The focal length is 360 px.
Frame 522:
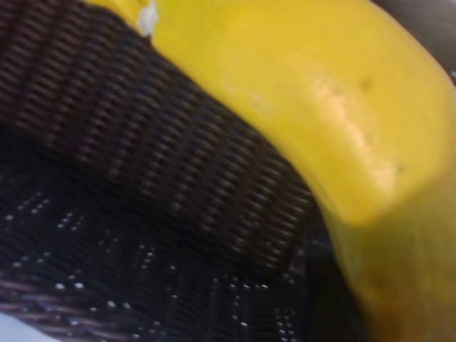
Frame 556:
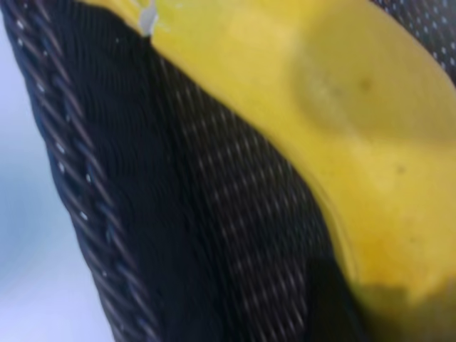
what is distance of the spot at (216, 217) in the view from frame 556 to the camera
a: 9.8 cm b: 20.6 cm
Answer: b
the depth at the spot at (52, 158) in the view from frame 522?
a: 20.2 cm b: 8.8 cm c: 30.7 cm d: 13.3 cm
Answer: a
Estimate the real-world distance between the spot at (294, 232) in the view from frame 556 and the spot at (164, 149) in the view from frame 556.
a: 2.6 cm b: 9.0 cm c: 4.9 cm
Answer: b
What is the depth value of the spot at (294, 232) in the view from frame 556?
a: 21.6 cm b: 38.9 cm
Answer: a
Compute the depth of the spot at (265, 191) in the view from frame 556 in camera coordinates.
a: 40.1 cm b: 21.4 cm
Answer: b
